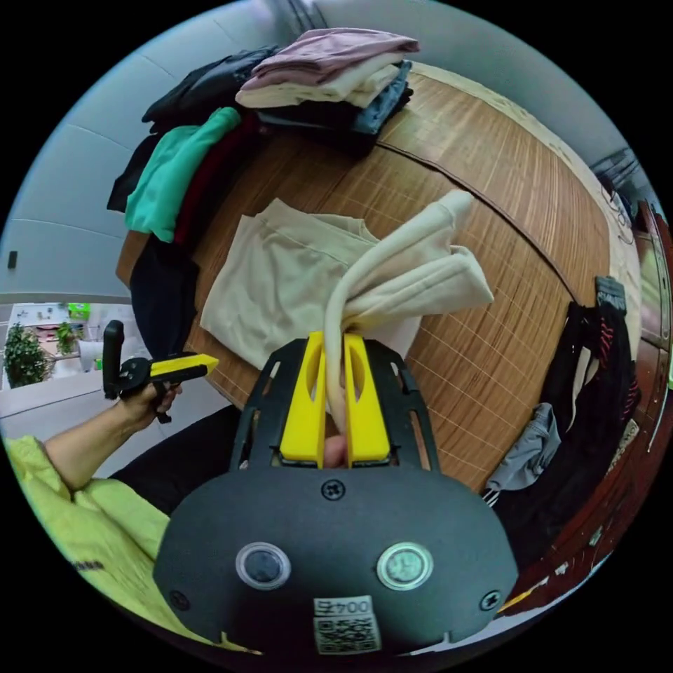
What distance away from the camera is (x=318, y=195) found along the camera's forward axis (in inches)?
14.76

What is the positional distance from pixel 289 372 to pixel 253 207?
510mm

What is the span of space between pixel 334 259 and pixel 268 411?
0.324m

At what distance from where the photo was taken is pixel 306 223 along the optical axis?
35.5 cm

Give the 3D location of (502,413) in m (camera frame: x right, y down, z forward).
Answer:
(0.349, 0.153, 0.309)

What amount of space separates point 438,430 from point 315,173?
63.8cm

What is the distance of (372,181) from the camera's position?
0.353 metres

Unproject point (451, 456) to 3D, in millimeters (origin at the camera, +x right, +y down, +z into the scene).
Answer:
(244, 247, 335)

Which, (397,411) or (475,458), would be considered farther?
(475,458)

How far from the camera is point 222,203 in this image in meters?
0.416

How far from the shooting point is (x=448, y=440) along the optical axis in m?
0.334

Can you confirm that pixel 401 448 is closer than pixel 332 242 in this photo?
Yes

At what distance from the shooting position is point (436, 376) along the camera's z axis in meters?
0.331

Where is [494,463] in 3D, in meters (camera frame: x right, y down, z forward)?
(0.372, 0.288, 0.316)

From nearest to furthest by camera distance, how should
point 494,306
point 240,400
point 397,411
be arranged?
1. point 397,411
2. point 494,306
3. point 240,400

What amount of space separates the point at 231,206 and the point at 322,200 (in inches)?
10.36

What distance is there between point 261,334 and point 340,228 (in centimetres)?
26.2

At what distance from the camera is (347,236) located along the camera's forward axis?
1.144 ft

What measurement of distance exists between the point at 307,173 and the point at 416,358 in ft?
1.622

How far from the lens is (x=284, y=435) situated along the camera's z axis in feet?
0.212

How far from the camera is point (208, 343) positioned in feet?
1.417

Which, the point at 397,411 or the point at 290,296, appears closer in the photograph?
the point at 397,411

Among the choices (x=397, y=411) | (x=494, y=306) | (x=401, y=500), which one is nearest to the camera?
(x=401, y=500)
